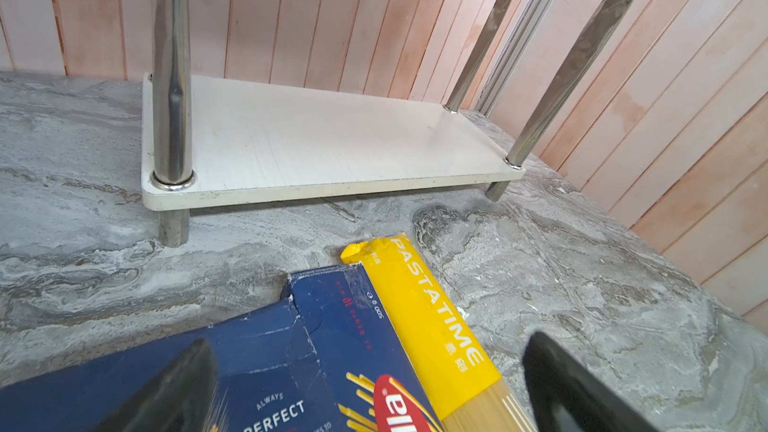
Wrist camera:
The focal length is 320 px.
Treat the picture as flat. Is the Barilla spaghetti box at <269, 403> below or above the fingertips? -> Below
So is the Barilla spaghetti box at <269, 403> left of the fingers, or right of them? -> Left
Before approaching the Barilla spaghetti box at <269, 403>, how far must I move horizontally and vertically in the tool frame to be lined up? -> Left by 4.7 centimeters, down by 7.0 centimeters
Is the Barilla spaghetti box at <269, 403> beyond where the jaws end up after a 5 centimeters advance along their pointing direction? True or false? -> False
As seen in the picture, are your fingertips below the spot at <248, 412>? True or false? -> False
